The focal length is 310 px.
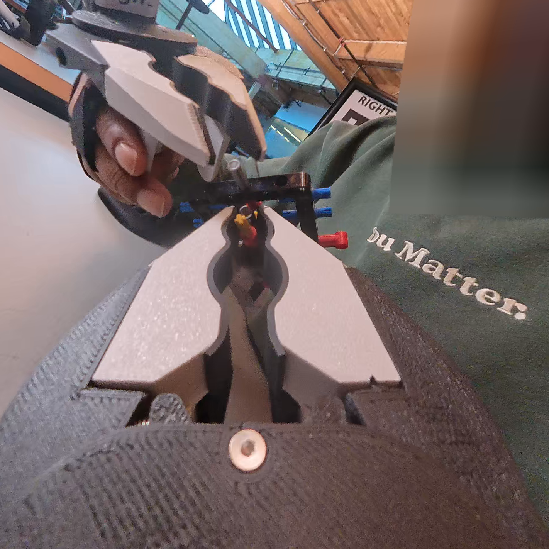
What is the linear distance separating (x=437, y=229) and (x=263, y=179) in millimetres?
180

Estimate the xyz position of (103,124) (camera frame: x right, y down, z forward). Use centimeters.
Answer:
(-9.3, -8.3, 15.3)

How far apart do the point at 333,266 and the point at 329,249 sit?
0.697 feet

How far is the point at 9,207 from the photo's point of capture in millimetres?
235

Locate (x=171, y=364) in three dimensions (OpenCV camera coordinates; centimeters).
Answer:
(-2.3, 1.9, 6.9)

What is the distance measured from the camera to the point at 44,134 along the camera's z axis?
0.406 m

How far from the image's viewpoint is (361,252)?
29.2 cm

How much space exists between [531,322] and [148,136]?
0.794ft

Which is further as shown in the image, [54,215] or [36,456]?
[54,215]

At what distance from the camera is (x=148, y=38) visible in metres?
0.155

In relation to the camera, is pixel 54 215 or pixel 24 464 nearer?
pixel 24 464

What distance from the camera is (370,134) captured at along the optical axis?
14.47 inches

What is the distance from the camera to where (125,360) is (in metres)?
0.068

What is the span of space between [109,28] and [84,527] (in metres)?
0.203

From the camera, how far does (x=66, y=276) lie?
218 millimetres

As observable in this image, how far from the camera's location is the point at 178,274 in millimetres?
91
